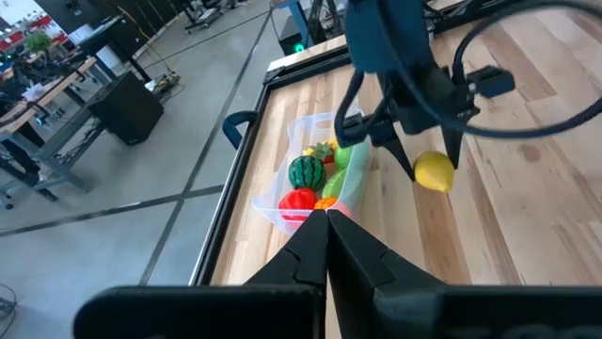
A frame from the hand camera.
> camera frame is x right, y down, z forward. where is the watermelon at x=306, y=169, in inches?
(0.2, -0.2, 17.8)
